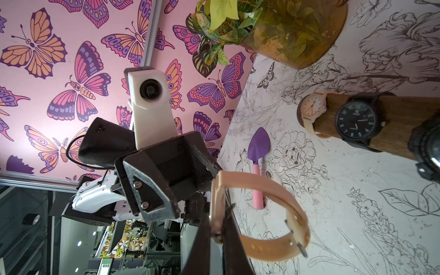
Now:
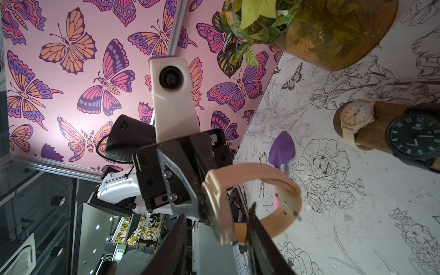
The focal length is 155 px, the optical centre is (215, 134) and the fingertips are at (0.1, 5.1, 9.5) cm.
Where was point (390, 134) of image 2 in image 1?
[338, 121]
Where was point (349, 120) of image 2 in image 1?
[307, 111]
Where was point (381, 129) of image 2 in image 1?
[332, 117]
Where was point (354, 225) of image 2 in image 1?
[320, 208]
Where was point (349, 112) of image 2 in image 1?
[307, 104]
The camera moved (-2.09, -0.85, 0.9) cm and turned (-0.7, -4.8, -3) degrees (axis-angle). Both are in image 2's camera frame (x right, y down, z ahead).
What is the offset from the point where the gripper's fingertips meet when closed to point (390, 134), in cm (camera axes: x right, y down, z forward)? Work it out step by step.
Same point in image 1: (338, 121)
Lens distortion: small
With the camera's turn undone = (338, 121) rotated by (0.7, 4.8, 3) degrees = (361, 125)
Shift in x = 361 - 390 = -29 px
Pixels from centre = 361 - 215 = 146 px
Depth = (focal length × move right - pixels from centre × move ahead) / shift = (155 × (-2.09) - 146 × 0.9) / (-29) = (-323.95 - 131.4) / (-29) = -455.35 / (-29) = 15.7 cm
Right of the camera = (x - centre x) × depth / focal length = (390 - 215) × 15.7 / 155 = 17.7 cm
Down from the camera = (y - centre y) × depth / focal length = (134 - 134) × 15.7 / 155 = 0.0 cm
From the fingertips = (right, down, depth) - fingertips = (17.7, 0.0, 15.7) - (0.1, 5.1, 9.5) = (17.6, -5.1, 6.2) cm
Is that point where the fingertips would close? no
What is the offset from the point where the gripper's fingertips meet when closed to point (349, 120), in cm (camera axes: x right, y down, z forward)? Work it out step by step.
Same point in image 1: (307, 111)
Lens distortion: small
With the camera's turn undone = (307, 111) rotated by (0.7, 4.8, 3) degrees = (327, 113)
Shift in x = 327 - 349 = -22 px
Pixels from centre = 327 - 215 = 112 px
Depth = (focal length × move right - pixels from centre × move ahead) / shift = (155 × (-2.09) - 112 × 0.9) / (-22) = (-323.95 - 100.8) / (-22) = -424.75 / (-22) = 19.3 cm
Right of the camera = (x - centre x) × depth / focal length = (349 - 215) × 19.3 / 155 = 16.7 cm
Down from the camera = (y - centre y) × depth / focal length = (120 - 134) × 19.3 / 155 = -1.7 cm
From the fingertips = (right, down, depth) - fingertips = (16.7, -1.7, 19.3) - (0.1, 5.1, 9.5) = (16.6, -6.8, 9.8) cm
Is that point where the fingertips would close? no
